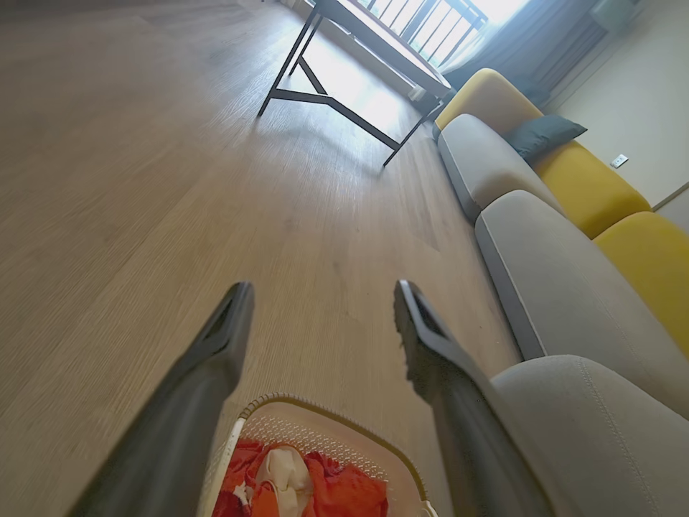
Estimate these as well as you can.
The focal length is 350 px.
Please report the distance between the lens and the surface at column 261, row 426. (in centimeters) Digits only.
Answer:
49.3
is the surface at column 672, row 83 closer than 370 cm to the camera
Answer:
Yes.
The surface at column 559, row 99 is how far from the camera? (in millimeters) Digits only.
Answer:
3034
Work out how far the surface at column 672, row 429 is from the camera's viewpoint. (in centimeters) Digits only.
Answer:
57.5
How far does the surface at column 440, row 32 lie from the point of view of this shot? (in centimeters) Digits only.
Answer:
313.2
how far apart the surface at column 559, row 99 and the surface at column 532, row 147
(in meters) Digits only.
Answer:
1.146
